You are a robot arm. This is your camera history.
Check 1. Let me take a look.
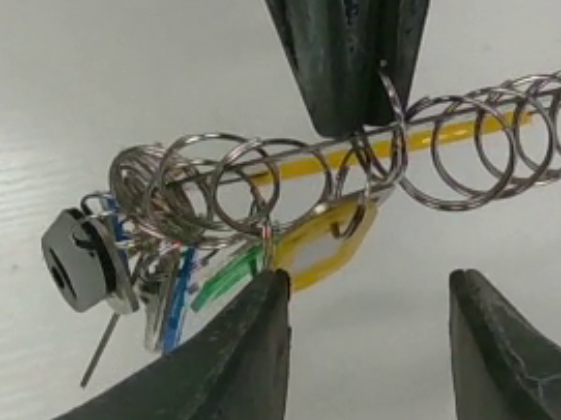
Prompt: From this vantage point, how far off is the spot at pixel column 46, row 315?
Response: about 30.8 centimetres

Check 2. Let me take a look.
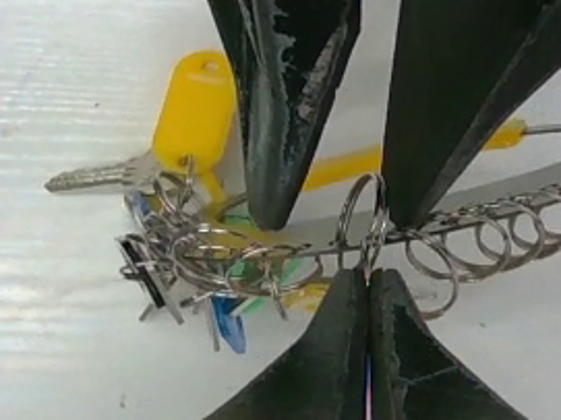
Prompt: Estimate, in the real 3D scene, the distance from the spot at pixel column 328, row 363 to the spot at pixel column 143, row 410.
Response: about 19.8 centimetres

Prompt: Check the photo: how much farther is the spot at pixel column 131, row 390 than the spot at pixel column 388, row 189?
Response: about 11.4 centimetres

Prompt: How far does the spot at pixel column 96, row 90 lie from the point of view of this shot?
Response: about 27.1 centimetres

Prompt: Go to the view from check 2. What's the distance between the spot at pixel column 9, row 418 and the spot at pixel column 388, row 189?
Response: about 17.2 centimetres

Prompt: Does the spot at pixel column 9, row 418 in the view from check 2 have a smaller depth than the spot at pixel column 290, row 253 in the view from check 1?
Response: no

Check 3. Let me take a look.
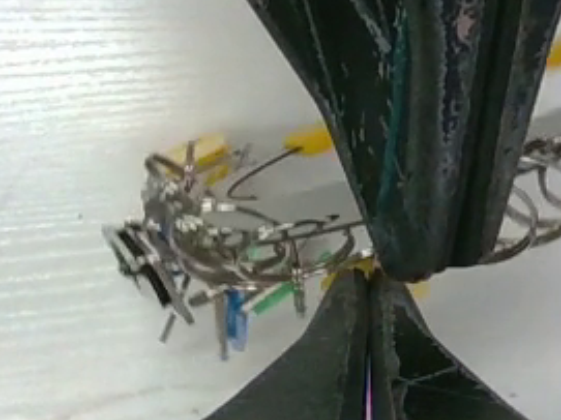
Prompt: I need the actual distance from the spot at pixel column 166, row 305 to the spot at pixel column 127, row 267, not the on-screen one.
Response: about 1.7 centimetres

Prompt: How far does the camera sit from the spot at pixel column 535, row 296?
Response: about 27.8 centimetres

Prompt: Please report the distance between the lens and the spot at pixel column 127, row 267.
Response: about 26.3 centimetres

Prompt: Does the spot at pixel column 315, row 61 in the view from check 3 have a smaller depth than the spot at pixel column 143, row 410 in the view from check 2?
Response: yes

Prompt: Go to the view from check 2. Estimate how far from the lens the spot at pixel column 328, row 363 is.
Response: about 9.7 centimetres

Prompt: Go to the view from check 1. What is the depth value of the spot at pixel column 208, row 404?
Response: about 8.7 centimetres

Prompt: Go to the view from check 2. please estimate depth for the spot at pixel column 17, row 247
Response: about 27.3 centimetres

